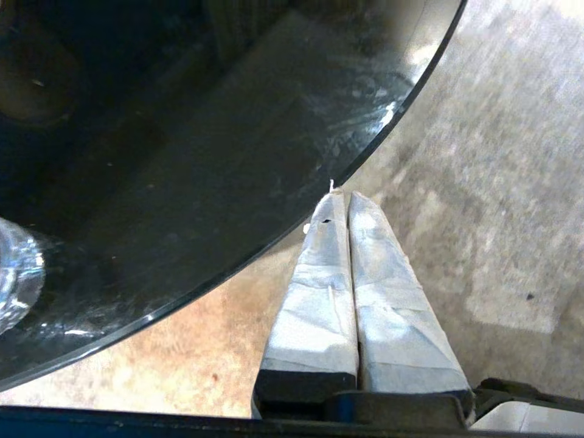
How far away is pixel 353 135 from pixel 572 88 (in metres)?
0.79

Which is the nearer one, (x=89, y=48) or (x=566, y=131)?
(x=89, y=48)

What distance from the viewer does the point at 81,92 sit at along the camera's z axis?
10.03 inches

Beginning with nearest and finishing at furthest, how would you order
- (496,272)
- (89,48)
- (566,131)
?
(89,48)
(496,272)
(566,131)

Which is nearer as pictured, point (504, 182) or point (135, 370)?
point (135, 370)

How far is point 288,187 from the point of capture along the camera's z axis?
9.17 inches

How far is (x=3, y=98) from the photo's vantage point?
25.1 centimetres

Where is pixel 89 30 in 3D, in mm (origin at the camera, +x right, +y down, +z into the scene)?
(-134, -125, 267)

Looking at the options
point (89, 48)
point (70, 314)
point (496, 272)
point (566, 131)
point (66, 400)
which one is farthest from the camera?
point (566, 131)

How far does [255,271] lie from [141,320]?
457mm

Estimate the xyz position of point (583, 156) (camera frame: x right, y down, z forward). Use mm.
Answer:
(575, -124, 744)

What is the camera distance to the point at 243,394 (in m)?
0.62

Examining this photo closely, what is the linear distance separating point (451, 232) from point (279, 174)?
1.816 ft

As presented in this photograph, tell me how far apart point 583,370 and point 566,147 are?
16.46 inches

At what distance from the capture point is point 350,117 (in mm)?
246

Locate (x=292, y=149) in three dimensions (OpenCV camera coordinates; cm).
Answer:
(0.1, -4.2, 24.0)

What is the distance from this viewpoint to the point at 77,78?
0.26m

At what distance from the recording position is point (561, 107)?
0.77m

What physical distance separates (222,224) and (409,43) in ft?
0.57

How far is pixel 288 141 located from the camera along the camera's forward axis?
24.2 centimetres

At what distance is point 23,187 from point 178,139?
9.4cm

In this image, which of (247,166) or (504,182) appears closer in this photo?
(247,166)

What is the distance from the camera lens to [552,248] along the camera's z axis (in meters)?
0.70
